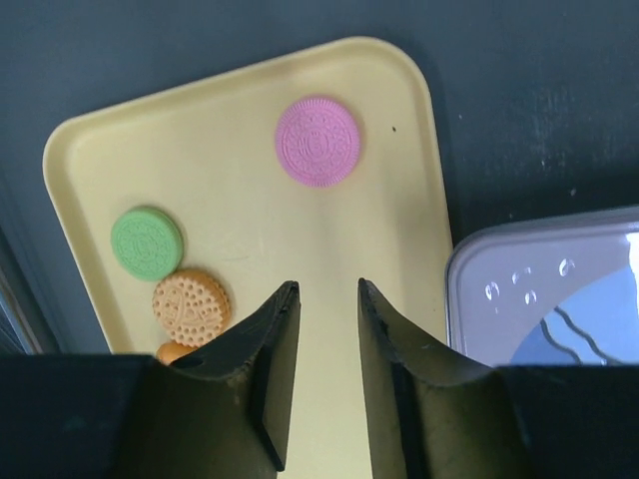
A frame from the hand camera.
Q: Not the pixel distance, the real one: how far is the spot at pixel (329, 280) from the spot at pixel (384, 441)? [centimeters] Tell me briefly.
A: About 14.4 centimeters.
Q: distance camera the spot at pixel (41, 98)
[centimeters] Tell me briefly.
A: It's 22.1 centimeters away.
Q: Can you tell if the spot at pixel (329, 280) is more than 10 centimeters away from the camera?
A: yes
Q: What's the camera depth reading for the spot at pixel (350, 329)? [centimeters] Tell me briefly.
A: The spot at pixel (350, 329) sits about 22.3 centimeters away.
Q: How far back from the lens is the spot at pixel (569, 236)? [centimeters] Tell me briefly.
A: Estimated at 15.4 centimeters.
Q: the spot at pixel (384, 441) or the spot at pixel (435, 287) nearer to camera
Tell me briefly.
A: The nearer one is the spot at pixel (384, 441).
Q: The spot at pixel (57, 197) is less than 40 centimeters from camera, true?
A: yes
